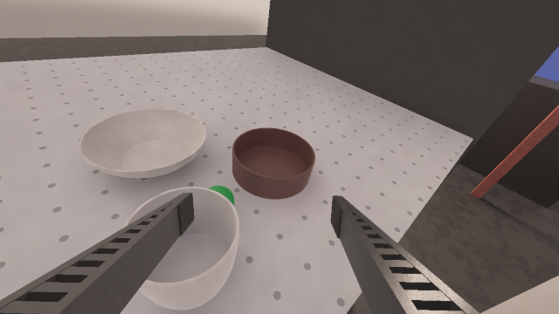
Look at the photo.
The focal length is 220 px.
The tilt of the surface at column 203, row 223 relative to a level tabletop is 80 deg.
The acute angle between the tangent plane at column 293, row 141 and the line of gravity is 1 deg.
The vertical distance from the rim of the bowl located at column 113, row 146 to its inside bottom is 3.9 centimeters.
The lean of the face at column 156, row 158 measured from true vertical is 90 deg.
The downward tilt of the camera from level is 38 deg.
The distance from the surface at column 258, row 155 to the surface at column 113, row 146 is 21.3 centimeters.
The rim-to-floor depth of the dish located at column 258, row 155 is 3.6 centimeters.
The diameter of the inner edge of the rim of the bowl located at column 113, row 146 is 14.9 centimeters.
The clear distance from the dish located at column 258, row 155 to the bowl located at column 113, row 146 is 4.0 centimeters.
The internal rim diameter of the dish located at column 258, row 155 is 11.9 centimeters.
